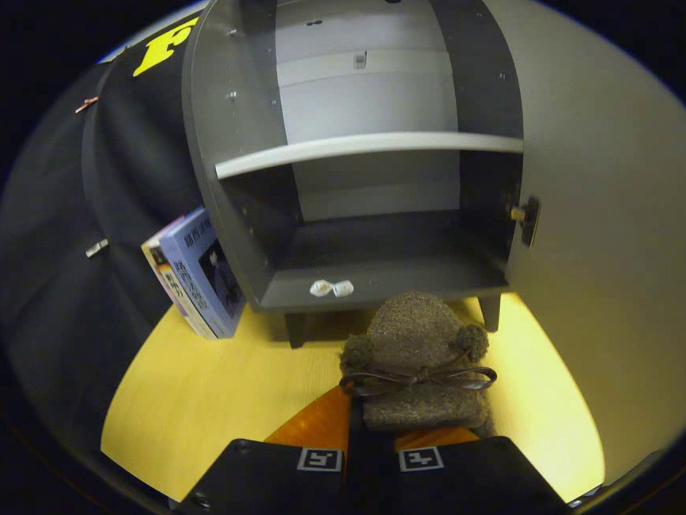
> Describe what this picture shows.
A wide-angle view shows a gripper at a fuzzy item with a bow, in front of an open cabinet on a yellowish wooden surface, with books standing to the left.
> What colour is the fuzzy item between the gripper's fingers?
Brown
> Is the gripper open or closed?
The gripper looks partly open, with its fingers apart around an item.
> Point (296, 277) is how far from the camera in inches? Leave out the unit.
15.0
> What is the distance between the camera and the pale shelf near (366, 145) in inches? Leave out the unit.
8.6
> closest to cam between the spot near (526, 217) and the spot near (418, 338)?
spot near (418, 338)
